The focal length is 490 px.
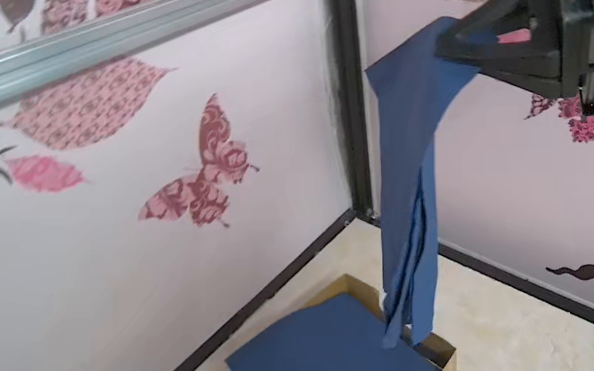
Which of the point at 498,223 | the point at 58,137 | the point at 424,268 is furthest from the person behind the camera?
the point at 498,223

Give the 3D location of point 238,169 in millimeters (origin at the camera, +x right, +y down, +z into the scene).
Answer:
(-76, -21, 760)

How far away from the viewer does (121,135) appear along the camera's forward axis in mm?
620

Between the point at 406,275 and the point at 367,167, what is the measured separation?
0.63m

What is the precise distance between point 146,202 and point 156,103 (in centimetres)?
11.7

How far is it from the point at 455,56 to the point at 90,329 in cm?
55.4

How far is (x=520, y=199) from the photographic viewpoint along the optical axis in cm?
71.7

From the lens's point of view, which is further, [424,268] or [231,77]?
[231,77]

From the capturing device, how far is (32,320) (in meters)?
0.61

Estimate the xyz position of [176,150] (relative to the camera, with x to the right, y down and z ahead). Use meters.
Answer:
(-0.142, -0.042, 0.678)

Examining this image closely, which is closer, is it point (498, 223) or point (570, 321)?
point (570, 321)

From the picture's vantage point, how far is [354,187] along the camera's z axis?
96.7 cm

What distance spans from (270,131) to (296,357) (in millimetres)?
327

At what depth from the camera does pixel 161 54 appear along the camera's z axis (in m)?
0.62

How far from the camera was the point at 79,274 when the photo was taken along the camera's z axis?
0.63 m

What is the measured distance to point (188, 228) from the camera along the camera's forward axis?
72.5 cm

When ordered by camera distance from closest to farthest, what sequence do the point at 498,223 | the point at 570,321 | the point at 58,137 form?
the point at 58,137 → the point at 570,321 → the point at 498,223

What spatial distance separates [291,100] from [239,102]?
0.10 metres

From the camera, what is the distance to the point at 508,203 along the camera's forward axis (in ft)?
2.42

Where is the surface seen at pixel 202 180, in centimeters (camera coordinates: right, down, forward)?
(-11.8, -0.6, 72.1)

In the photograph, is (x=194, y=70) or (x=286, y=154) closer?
(x=194, y=70)

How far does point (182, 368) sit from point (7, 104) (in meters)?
0.40

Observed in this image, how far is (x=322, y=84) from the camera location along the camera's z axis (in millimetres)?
834
